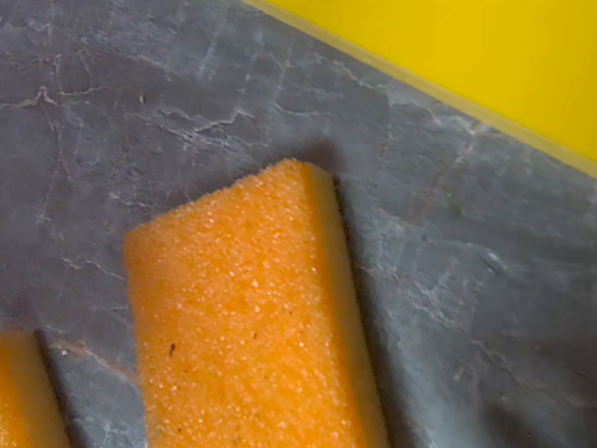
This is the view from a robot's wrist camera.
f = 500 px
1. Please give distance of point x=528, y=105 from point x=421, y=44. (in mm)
37
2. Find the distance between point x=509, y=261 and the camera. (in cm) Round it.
13
